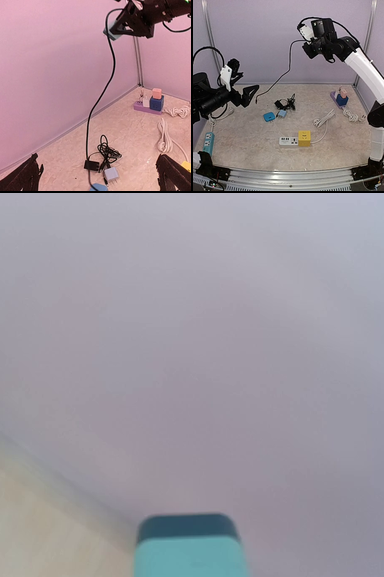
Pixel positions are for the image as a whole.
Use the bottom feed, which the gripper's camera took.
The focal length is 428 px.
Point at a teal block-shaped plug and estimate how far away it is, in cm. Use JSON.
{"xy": [191, 555], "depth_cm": 9.7}
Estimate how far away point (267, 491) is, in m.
0.527
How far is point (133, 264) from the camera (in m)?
0.422
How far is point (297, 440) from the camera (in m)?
0.474
